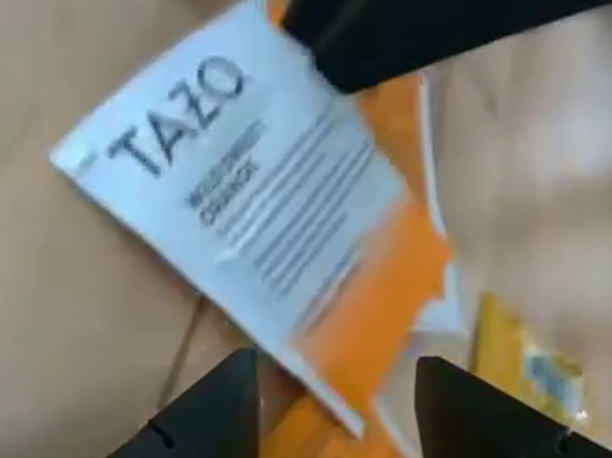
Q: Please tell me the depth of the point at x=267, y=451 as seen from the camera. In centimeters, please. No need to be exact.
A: Its depth is about 11 cm.
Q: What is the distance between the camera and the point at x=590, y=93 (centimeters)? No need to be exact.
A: It's about 33 cm away.
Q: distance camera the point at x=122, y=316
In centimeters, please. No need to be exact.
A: Depth: 11 cm.
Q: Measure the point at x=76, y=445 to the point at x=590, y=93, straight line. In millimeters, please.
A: It comes to 317 mm.
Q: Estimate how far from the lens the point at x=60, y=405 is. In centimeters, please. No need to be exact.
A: I'd estimate 9 cm.
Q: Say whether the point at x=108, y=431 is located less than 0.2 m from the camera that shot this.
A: yep
